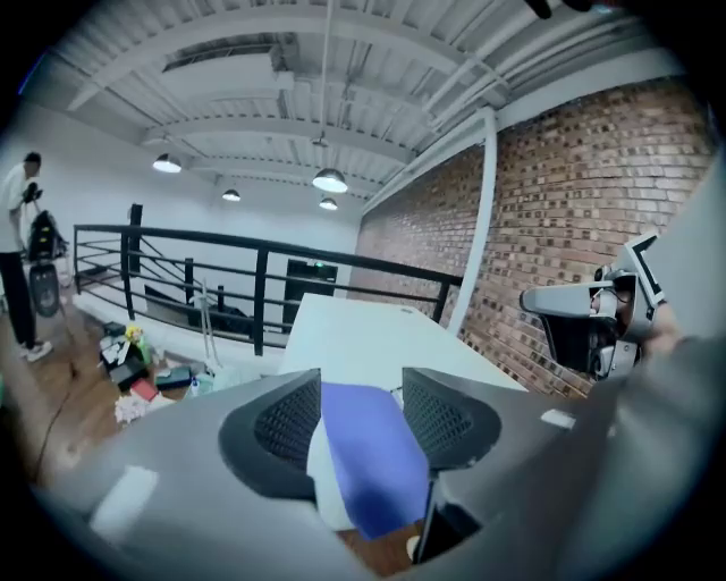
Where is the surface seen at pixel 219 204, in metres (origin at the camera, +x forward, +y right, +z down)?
(4.413, -4.790, -2.785)

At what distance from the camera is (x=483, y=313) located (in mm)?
1126

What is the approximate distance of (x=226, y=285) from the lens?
458.4cm

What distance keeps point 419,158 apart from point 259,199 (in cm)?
513.9

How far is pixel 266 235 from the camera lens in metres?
5.147

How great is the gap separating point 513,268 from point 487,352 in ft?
2.012

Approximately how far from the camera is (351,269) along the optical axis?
666.9 centimetres

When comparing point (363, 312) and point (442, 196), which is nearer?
point (363, 312)

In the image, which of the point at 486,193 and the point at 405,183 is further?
the point at 405,183

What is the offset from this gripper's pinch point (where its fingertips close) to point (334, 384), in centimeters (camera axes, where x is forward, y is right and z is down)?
(16.9, -5.9, 11.8)

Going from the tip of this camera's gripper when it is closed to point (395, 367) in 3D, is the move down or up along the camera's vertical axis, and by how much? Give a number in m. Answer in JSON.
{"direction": "down", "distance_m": 0.135}

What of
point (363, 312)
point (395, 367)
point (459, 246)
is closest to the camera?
point (395, 367)

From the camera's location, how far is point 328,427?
19.5 cm

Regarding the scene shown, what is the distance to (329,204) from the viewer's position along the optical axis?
445.3 centimetres

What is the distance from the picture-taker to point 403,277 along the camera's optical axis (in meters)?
2.473

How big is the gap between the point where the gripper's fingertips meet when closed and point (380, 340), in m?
0.408

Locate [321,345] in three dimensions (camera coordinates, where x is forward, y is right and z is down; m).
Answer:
(0.404, -0.102, 0.142)

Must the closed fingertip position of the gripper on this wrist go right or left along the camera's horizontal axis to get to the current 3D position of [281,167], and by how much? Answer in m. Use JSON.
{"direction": "left", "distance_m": 2.114}

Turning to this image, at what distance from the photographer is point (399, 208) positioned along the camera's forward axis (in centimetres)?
294.8

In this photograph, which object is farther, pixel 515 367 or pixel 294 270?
pixel 294 270

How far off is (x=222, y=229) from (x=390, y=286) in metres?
5.811

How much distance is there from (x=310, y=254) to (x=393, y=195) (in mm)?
3093

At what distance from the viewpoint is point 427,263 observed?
195.9cm

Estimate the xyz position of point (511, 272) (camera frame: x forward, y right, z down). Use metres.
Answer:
(0.950, 1.005, -0.102)

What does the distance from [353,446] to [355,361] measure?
8.03 inches

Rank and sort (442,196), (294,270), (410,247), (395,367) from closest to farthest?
(395,367) < (442,196) < (410,247) < (294,270)

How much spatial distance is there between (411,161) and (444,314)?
264.6 cm
